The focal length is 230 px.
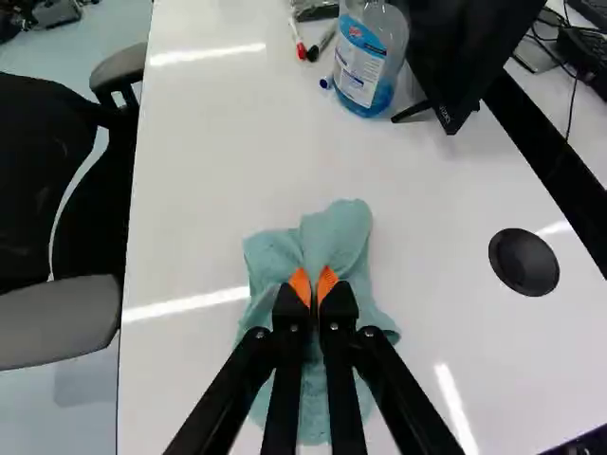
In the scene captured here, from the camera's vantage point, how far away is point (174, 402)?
0.221 meters

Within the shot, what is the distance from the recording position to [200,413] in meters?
0.087

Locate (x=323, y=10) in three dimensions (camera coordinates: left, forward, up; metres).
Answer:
(-0.026, 0.478, 0.486)

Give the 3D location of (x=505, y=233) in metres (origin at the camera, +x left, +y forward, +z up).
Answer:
(-0.253, 0.295, 0.004)

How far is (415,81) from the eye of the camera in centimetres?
41.1

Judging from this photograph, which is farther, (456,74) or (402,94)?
(402,94)

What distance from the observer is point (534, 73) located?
0.410 meters

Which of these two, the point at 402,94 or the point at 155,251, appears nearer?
the point at 155,251

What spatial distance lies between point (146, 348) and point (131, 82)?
0.601 meters

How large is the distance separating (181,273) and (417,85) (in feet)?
1.611

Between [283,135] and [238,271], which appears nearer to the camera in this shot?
[238,271]

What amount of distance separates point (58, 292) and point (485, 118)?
2.175 feet

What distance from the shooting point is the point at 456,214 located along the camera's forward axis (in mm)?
307

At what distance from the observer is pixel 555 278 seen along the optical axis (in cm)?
27.2

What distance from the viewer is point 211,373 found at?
0.761ft

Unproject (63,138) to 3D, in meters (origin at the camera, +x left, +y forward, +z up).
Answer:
(0.549, 0.484, 0.217)

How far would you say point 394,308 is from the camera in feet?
0.849

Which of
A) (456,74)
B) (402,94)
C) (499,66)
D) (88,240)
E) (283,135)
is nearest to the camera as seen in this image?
(499,66)

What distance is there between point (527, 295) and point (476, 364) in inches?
4.25

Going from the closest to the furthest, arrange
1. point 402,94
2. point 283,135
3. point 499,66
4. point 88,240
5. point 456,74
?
point 499,66
point 456,74
point 283,135
point 402,94
point 88,240

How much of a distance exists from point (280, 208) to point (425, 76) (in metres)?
0.291

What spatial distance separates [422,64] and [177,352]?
19.51 inches

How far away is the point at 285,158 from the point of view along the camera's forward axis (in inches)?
13.42
